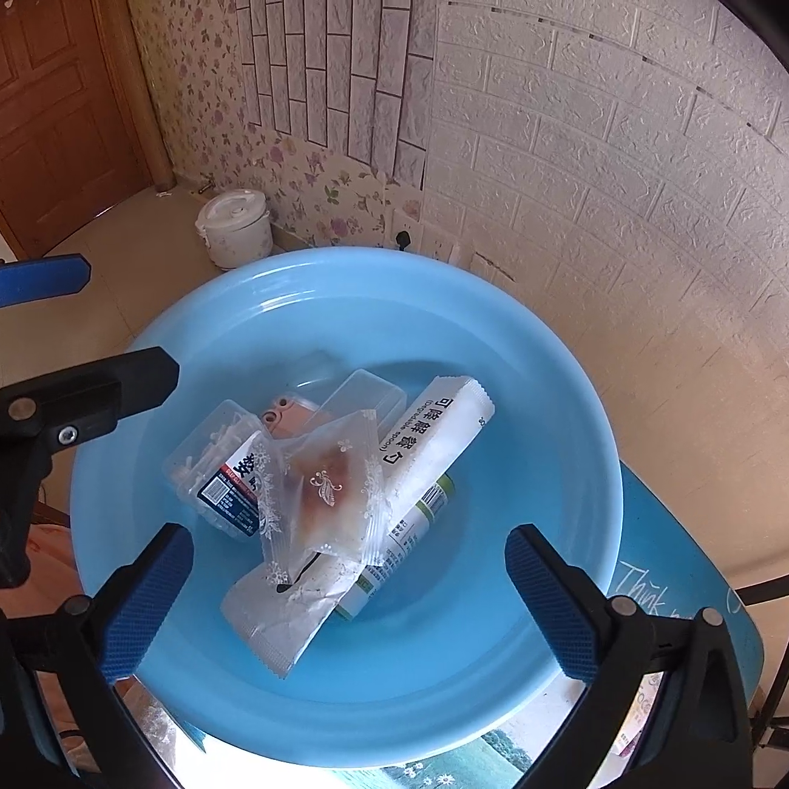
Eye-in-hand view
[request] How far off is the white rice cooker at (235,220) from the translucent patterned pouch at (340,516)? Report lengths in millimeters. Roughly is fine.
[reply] Around 1177 millimeters.
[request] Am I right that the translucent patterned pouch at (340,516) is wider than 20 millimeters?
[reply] Yes.
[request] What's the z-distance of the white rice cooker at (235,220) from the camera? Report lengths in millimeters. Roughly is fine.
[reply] Roughly 1043 millimeters from the viewpoint.
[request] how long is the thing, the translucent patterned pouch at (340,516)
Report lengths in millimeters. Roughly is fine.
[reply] Roughly 61 millimeters at its longest.
